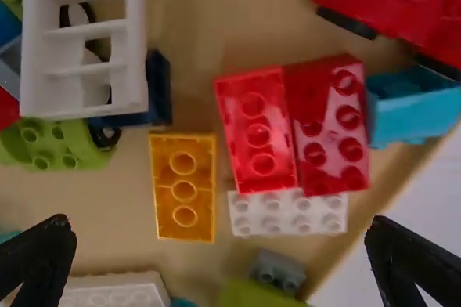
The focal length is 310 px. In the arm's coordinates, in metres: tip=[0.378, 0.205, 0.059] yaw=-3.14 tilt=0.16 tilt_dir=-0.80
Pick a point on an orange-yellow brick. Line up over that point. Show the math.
Orange-yellow brick: pixel (183, 189)
Spot straight below the gripper: (232, 148)
Offset right in the picture ≈ -0.026 m
Offset up in the picture ≈ -0.022 m
Picture right, in the arm's axes = (cos(yaw), sin(yaw)) = (cos(-3.14), sin(-3.14)) = (-1.000, -0.002)
Picture up, in the arm's axes = (-sin(yaw), cos(yaw)) = (0.002, -1.000)
Move = offset right × picture right + offset up × picture up = -0.026 × (-1.000, -0.002) + (-0.022) × (0.002, -1.000) = (0.026, 0.022) m
Goal = tip + move = (0.378, 0.205) + (0.026, 0.022) = (0.404, 0.227) m
Length of the move = √(0.026² + 0.022²) = 0.034 m
Lined up before moving (within 0.02 m)? 0.034 ≥ 0.02, so no
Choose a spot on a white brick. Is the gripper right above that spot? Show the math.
White brick: pixel (287, 213)
Spot straight below the gripper: (232, 148)
Offset right in the picture ≈ 0.031 m
Offset up in the picture ≈ -0.042 m
Picture right, in the arm's axes = (cos(yaw), sin(yaw)) = (cos(-3.14), sin(-3.14)) = (-1.000, -0.002)
Picture up, in the arm's axes = (-sin(yaw), cos(yaw)) = (0.002, -1.000)
Move = offset right × picture right + offset up × picture up = 0.031 × (-1.000, -0.002) + (-0.042) × (0.002, -1.000) = (-0.031, 0.042) m
Goal = tip + move = (0.378, 0.205) + (-0.031, 0.042) = (0.347, 0.247) m
Length of the move = √((-0.031)² + 0.042²) = 0.052 m
Lined up (within 0.02 m)? 0.052 ≥ 0.02, so no
